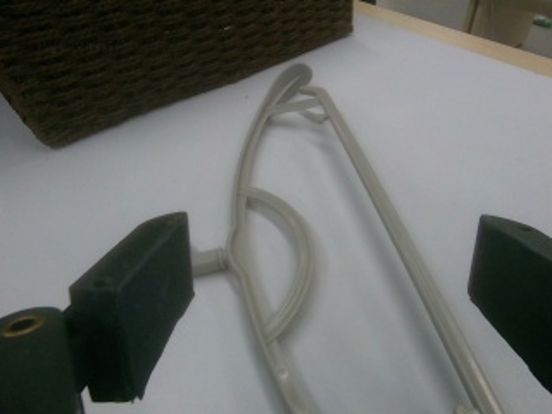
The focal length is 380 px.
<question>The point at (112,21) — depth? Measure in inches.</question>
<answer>12.2 in</answer>
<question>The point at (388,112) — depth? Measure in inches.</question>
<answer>13.5 in</answer>
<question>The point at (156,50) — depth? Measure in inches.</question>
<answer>13.4 in</answer>
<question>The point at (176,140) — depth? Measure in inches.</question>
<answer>13.1 in</answer>
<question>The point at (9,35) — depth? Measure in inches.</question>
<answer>10.9 in</answer>
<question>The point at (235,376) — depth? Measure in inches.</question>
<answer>7.3 in</answer>
